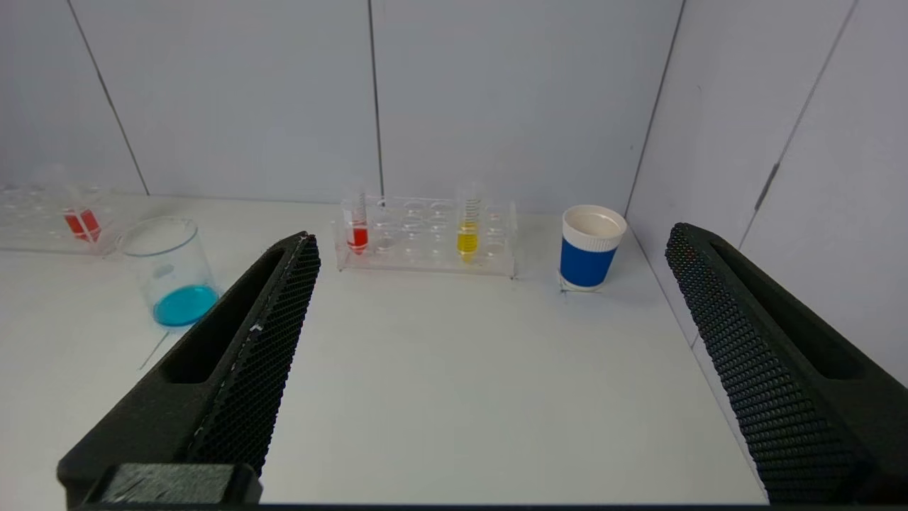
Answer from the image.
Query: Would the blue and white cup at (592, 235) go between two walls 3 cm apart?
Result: nope
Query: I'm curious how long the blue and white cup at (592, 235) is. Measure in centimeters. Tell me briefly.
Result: 11 cm or so.
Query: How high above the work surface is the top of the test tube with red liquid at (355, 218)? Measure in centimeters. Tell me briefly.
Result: Its top is 10 cm up.
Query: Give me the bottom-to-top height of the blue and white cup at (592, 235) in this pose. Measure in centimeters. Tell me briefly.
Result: It stands 9 cm high.
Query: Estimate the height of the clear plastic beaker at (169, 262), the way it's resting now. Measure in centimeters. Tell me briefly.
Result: Its top is 10 cm up.
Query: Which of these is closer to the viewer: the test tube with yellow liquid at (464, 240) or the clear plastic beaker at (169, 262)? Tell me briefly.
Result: The clear plastic beaker is closer.
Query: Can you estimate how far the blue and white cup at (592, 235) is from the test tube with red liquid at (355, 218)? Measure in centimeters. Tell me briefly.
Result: Roughly 30 cm.
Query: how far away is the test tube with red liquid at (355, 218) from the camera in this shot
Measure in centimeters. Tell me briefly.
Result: 59 cm or so.
